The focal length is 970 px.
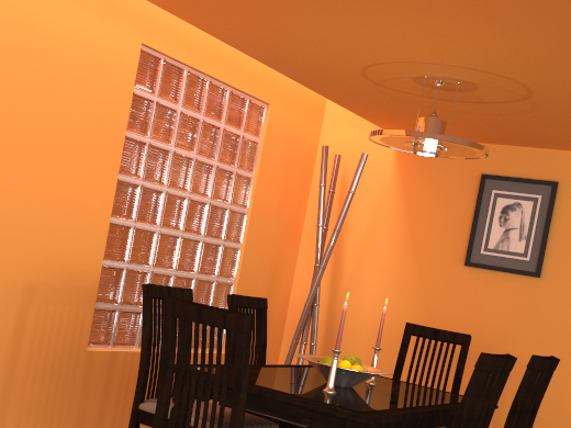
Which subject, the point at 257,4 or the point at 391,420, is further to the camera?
the point at 257,4

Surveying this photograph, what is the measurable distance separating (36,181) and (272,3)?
1.08 m

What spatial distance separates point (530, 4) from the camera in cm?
264

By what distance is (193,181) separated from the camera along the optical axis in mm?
4361

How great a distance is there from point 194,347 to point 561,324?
8.37ft

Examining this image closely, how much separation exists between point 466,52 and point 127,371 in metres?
1.91

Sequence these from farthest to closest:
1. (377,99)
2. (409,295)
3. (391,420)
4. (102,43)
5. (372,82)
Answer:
(409,295) > (377,99) > (372,82) > (102,43) > (391,420)

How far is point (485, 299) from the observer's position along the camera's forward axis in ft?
15.8

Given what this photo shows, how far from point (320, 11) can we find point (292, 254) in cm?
239

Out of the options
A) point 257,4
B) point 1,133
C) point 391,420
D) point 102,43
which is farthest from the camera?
point 102,43

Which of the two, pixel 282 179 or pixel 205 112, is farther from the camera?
pixel 282 179

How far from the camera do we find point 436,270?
496cm

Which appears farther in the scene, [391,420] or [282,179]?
[282,179]

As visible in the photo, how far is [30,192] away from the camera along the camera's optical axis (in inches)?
135

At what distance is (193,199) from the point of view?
4.38 meters

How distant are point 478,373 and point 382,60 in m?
1.27

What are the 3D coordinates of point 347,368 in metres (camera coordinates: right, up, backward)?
(0.20, -0.51, -3.22)

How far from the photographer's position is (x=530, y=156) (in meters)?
4.83

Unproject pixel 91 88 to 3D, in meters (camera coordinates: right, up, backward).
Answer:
(-0.73, 0.47, -3.65)

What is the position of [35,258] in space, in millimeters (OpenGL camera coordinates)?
(-912, -160, -3488)

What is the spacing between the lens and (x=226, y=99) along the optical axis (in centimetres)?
451

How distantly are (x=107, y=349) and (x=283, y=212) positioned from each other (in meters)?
1.47

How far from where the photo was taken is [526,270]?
15.6 ft
